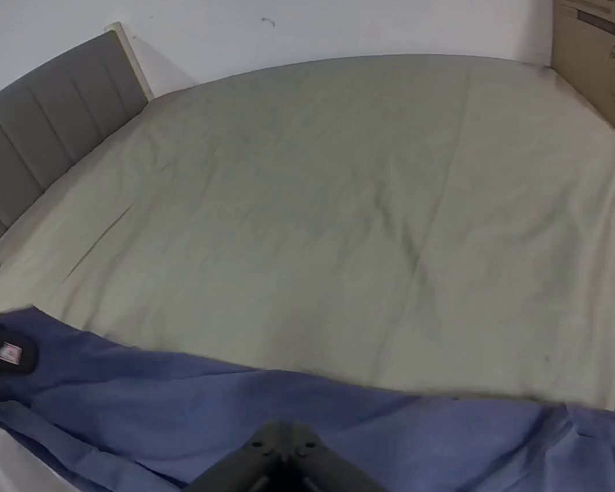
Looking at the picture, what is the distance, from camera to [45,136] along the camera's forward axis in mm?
762

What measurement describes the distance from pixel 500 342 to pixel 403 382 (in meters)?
0.089

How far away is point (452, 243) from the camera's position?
1.034ft

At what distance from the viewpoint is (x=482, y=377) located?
0.214 meters

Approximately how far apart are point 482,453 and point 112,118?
133.4cm

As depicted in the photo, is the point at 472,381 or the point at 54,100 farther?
the point at 54,100

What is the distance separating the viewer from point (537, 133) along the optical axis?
45.7cm

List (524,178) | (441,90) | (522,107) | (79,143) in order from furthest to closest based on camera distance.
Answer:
(79,143) → (441,90) → (522,107) → (524,178)

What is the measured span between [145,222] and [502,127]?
1.983 feet

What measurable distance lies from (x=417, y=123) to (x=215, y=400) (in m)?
0.516

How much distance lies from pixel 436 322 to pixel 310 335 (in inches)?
4.23

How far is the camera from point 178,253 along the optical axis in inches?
15.21

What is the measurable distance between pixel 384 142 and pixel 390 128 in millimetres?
52

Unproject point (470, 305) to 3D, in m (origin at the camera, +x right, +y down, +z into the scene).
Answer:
(0.143, 0.048, 0.261)

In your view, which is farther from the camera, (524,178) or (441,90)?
(441,90)

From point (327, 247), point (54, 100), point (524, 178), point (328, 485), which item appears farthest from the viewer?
point (54, 100)

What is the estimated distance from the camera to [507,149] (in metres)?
0.430

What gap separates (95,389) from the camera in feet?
0.739

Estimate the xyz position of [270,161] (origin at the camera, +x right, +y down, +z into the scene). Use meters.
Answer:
(-0.056, -0.133, 0.504)

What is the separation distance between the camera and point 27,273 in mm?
456

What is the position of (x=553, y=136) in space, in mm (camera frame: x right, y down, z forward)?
(420, -199, 447)

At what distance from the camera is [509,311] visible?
0.248 metres

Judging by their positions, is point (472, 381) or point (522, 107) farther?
point (522, 107)
